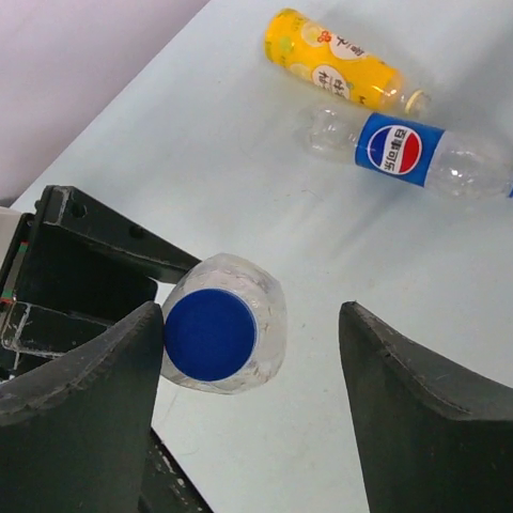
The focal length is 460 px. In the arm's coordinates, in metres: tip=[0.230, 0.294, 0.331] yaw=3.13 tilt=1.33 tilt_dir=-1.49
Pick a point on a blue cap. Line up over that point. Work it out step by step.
Blue cap: pixel (212, 328)
Where the gripper would land: (249, 312)
Offset right in the picture ≈ -0.009 m
Offset up in the picture ≈ -0.007 m
Picture right, in the arm's axes = (cos(yaw), sin(yaw)) = (cos(3.13), sin(3.13)) = (-1.000, 0.012)
Picture up, in the arm's axes = (-sin(yaw), cos(yaw)) = (-0.012, -1.000)
Move = offset right · picture right + offset up · picture up = -0.009 · (-1.000, 0.012) + (-0.007) · (-0.012, -1.000) = (0.009, 0.007) m
New position = tip + move = (0.230, 0.294) + (0.009, 0.007) = (0.239, 0.301) m
Distance to move = √(0.009² + 0.007²) = 0.011 m
Already lined up (within 0.02 m)? 0.011 < 0.02, so yes
